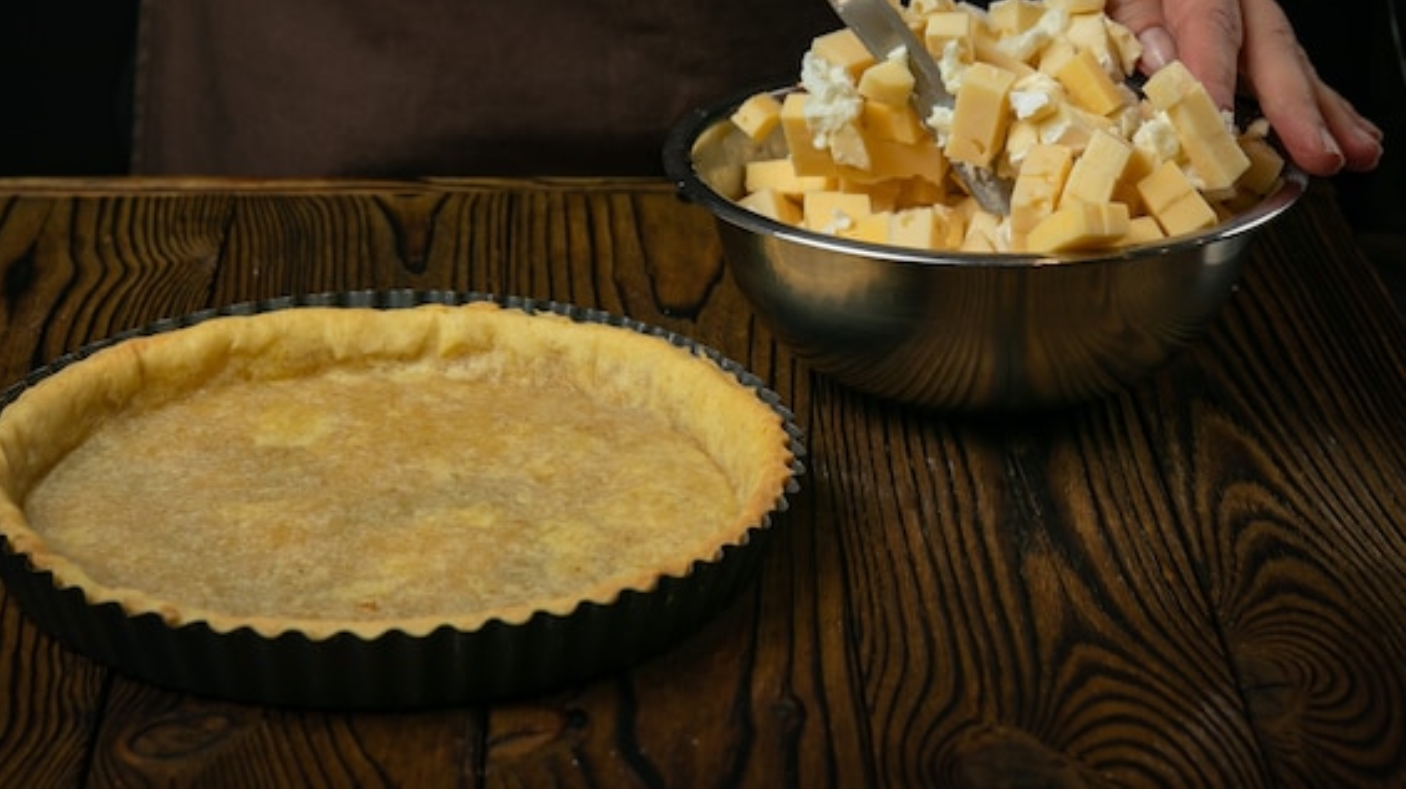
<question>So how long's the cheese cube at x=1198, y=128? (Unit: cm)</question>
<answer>Approximately 4.5 centimeters.</answer>
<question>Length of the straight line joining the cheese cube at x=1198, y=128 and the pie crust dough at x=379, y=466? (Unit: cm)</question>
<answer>Around 28.8 centimeters.</answer>
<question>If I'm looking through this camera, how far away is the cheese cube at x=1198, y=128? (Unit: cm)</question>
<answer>Estimated at 109.9 centimeters.</answer>
